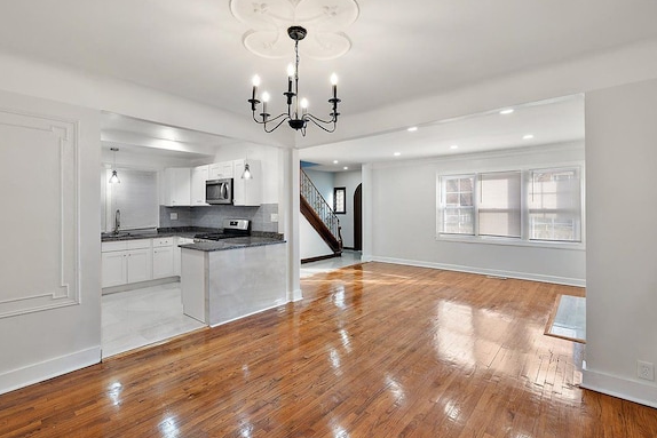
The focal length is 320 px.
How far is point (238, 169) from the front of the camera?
532 cm

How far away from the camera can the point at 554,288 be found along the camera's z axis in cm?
585

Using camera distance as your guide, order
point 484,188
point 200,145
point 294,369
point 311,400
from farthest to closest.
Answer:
point 484,188 > point 200,145 > point 294,369 > point 311,400

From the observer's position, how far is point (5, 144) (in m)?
2.46

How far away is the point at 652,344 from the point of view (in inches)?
97.9

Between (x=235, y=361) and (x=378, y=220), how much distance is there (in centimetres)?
622

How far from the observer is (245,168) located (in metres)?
5.10

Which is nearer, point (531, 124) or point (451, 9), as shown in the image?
point (451, 9)

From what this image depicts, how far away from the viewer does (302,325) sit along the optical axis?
158 inches

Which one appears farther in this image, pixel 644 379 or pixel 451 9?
pixel 644 379

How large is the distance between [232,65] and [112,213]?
458cm

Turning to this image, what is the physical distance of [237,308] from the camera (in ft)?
13.9

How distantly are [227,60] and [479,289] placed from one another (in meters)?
5.40

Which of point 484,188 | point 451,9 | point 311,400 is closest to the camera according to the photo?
point 451,9

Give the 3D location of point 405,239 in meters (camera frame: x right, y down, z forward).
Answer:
(1.95, 0.52, 8.21)

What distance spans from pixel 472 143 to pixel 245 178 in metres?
4.13

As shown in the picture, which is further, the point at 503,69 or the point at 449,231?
the point at 449,231

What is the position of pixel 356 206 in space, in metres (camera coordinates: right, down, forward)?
(0.91, -0.42, 10.58)

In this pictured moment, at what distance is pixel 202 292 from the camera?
400 centimetres

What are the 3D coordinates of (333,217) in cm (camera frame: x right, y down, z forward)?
(15, -4, 1038)

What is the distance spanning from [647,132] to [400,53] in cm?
194

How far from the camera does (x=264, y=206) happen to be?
17.4ft

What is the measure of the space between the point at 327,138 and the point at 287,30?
251 cm
